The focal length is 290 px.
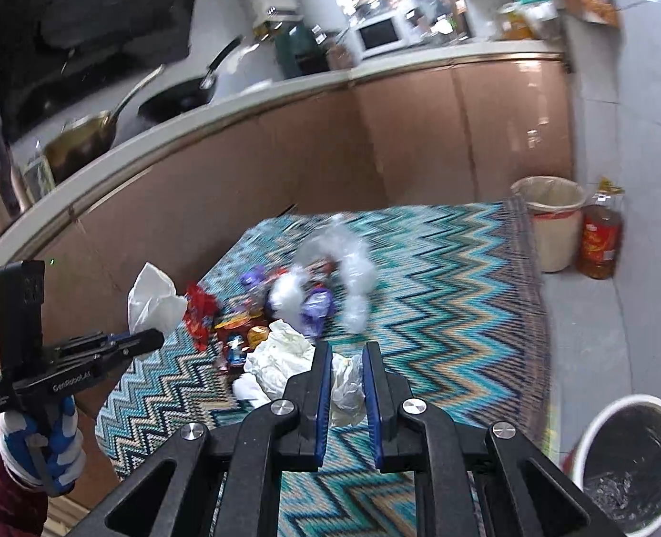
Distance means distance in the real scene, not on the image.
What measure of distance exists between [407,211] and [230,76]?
135.1 cm

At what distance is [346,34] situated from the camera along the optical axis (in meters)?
1.405

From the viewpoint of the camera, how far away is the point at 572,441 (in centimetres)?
41.7

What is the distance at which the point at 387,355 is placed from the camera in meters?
0.284

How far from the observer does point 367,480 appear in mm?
184

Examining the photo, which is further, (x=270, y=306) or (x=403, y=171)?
(x=403, y=171)

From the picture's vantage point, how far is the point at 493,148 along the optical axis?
0.988 m

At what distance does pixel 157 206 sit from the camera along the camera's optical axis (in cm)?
56.6

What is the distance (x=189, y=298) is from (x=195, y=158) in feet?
1.348

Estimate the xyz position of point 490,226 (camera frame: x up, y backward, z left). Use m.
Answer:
(0.064, -0.388, -0.237)

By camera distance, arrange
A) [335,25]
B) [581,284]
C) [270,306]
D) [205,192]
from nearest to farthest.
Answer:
[270,306], [205,192], [581,284], [335,25]

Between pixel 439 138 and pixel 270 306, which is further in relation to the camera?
pixel 439 138

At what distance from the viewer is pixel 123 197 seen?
0.498m

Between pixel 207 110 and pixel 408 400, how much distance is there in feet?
2.543

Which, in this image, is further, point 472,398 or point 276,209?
point 276,209

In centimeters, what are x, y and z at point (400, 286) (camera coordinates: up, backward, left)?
(-2.3, -36.1, -8.8)

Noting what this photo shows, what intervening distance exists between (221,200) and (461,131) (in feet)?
3.115

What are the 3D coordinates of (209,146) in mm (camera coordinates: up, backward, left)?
(310, -656, 308)

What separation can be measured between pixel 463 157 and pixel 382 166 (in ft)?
1.297

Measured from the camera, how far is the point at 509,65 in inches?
28.96

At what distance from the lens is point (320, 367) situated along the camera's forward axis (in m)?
0.100

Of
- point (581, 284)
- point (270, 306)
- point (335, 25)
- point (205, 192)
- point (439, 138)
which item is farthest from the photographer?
point (335, 25)

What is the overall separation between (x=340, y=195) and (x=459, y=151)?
53.9 centimetres
